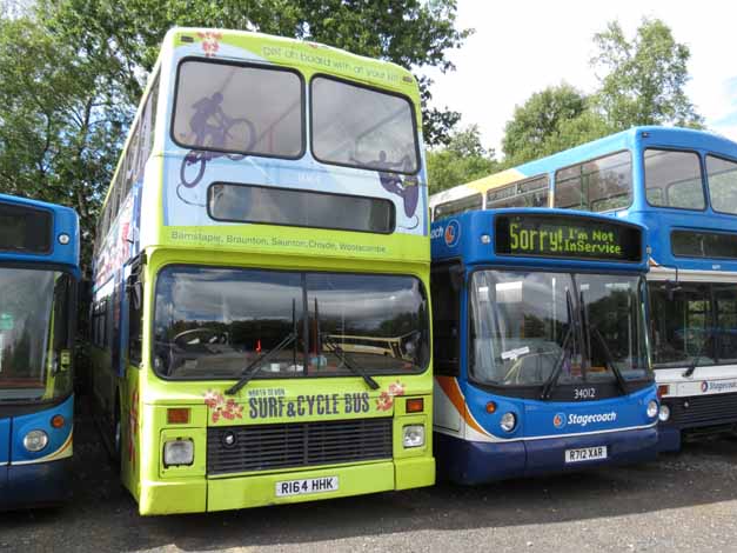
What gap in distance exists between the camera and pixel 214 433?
5.63 metres

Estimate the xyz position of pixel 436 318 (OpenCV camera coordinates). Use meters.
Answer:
(0.73, 0.45, 7.34)

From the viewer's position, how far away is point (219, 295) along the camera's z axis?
5796 mm

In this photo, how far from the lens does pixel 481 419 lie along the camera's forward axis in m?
6.59

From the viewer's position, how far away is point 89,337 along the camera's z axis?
46.8 ft

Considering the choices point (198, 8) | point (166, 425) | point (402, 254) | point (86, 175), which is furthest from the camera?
point (86, 175)

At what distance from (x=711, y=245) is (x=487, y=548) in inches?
234

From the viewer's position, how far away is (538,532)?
19.6 ft

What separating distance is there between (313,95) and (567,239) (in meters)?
3.04

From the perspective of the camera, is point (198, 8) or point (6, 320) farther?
point (198, 8)

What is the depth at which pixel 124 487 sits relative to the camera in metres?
7.41

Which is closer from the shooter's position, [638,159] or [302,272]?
[302,272]

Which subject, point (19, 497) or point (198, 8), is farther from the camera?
point (198, 8)

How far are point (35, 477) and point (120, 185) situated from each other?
5.25m

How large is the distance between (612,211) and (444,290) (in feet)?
11.9

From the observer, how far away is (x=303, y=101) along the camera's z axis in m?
6.38

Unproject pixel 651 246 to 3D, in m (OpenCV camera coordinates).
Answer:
(3.69, -0.39, 8.88)

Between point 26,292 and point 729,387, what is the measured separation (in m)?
8.33

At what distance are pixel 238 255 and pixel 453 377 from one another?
8.21 feet

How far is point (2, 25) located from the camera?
20.0 metres

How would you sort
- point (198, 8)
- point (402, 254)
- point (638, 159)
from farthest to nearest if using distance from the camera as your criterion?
1. point (198, 8)
2. point (638, 159)
3. point (402, 254)

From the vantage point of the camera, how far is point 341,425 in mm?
6093

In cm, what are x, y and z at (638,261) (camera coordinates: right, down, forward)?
(307, -17, 773)
